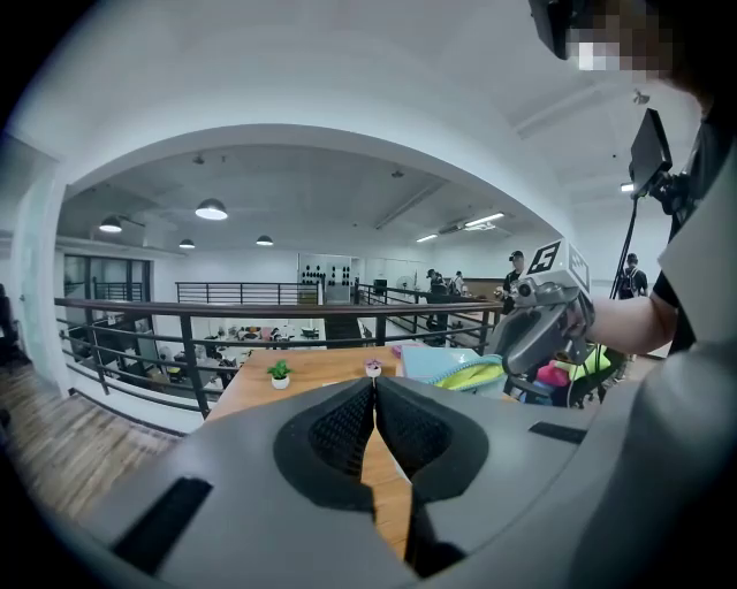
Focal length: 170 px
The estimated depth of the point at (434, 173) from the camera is 1.2 meters.
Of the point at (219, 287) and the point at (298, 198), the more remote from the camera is the point at (219, 287).
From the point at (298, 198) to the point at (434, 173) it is 3.9 meters.
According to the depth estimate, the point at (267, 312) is 0.9 meters from the camera.
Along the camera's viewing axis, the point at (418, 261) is 6.4 meters out.
